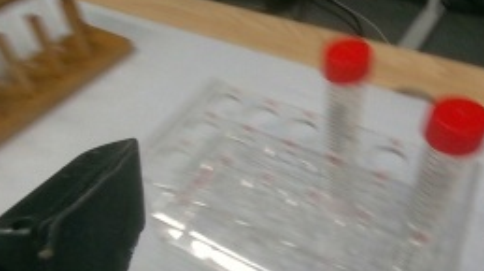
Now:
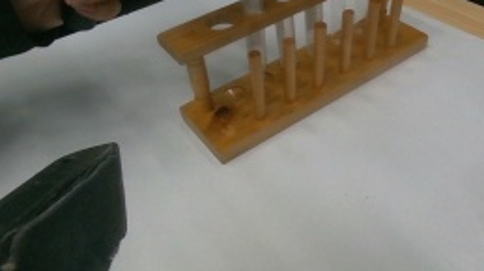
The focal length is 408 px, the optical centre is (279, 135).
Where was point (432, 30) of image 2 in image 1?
[143, 33]
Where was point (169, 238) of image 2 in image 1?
out of view
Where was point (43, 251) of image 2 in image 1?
on the gripper
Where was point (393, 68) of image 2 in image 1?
[98, 80]
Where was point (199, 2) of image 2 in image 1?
out of view
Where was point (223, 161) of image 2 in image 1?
out of view
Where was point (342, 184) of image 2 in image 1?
hidden
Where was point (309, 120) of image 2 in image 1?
out of view
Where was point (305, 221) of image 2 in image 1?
out of view
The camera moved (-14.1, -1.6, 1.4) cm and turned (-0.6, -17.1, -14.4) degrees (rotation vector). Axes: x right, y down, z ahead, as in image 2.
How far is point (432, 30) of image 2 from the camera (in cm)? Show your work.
Same point in image 1: (143, 33)
Lens distortion: small
With the camera's turn undone = (143, 33) rotated by (0.6, 17.1, 14.4) degrees = (297, 18)
Disparity in x = 297 - 432 = -135 px
Pixels from centre = 297 - 279 = 18 px
Depth = (focal length * move right - pixels from centre * move ahead) / disparity = (408 * (-14.1) - 18 * 1.4) / (-135) = (-5752.8 - 25.2) / (-135) = -5778 / (-135) = 42.8 cm
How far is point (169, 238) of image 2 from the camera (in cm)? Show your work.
Same point in image 1: out of view, so can't triangulate
Estimated depth: about 26.8 cm
